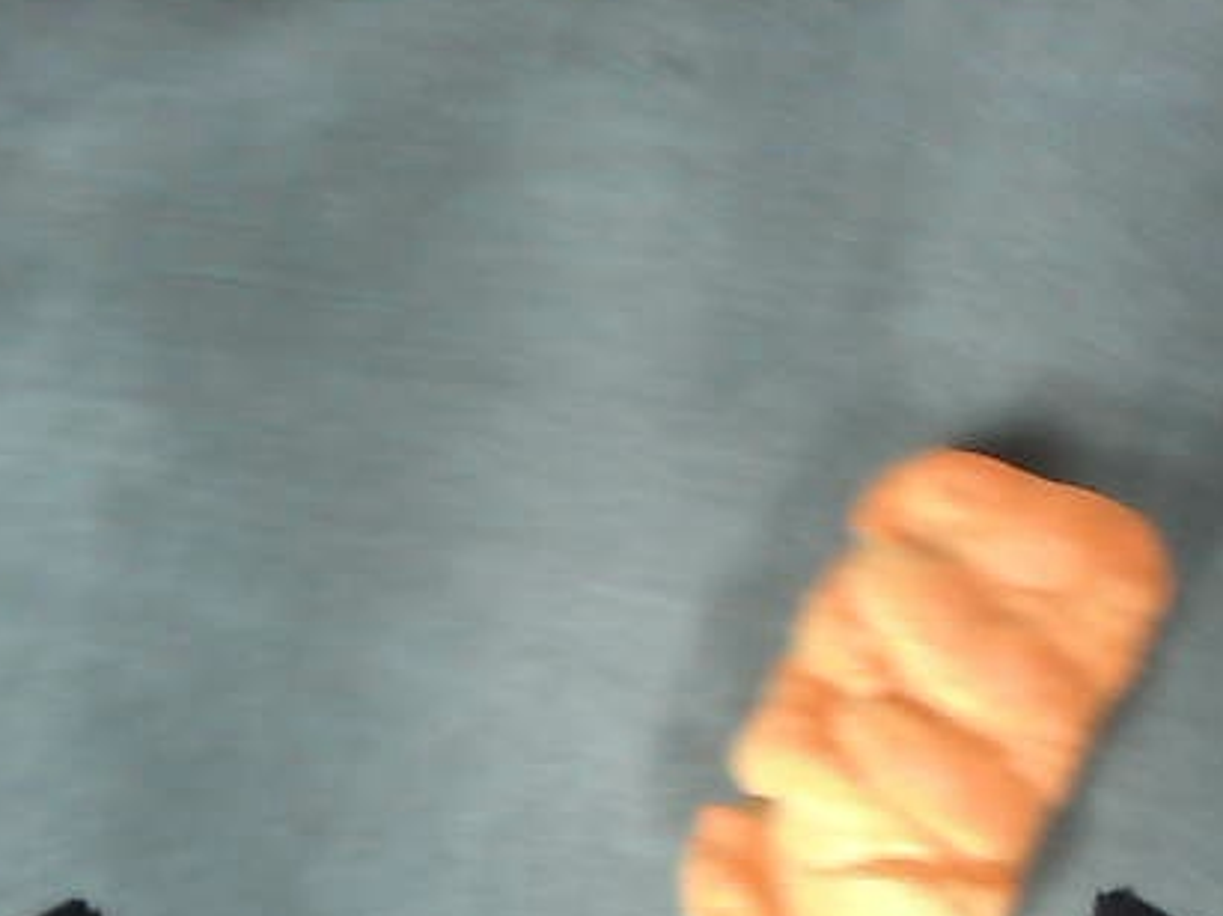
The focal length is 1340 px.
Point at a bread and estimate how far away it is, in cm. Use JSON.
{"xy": [929, 736], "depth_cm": 23.1}
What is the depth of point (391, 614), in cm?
32.1
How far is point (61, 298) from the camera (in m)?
0.368
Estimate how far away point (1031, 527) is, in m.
0.233
